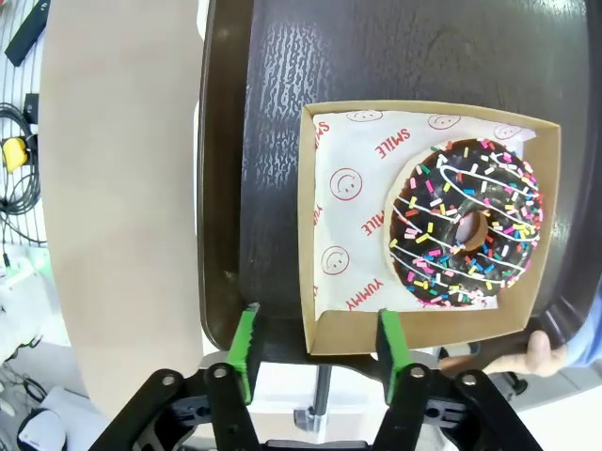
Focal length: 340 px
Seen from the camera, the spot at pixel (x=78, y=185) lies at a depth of 39.2 cm.
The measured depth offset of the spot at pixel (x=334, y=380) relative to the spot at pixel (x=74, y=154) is 10.6 cm.
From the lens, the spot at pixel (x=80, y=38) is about 33.0 cm away.
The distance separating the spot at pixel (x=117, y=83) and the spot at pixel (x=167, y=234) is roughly 21.0 cm.
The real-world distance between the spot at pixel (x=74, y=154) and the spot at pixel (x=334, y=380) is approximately 49.8 cm.
